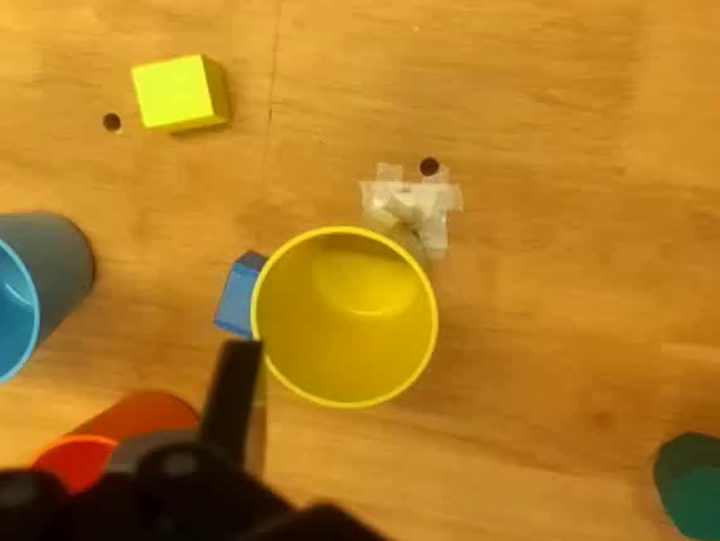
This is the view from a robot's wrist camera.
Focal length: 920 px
Would turning the camera to the left make the yellow block seen at [177, 94] drift toward the edge of the frame? Answer: no
One statement says the yellow block seen at [177, 94] is right of the image centre; another says it is left. Which should be accepted, the first or the second? Answer: the second
